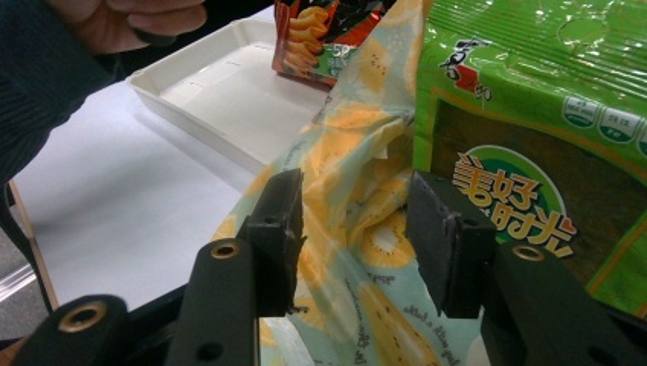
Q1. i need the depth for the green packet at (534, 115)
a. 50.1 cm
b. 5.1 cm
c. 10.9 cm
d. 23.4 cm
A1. c

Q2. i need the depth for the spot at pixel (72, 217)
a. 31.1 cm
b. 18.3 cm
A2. a

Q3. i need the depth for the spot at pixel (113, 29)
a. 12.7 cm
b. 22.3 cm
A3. b

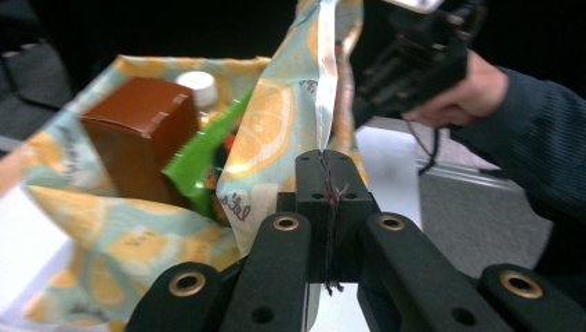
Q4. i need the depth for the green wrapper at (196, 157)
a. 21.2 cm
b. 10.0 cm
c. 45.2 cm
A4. a

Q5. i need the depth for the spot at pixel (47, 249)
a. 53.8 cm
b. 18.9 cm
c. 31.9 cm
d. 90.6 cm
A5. c

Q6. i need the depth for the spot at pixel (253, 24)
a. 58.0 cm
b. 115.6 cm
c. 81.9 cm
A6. b

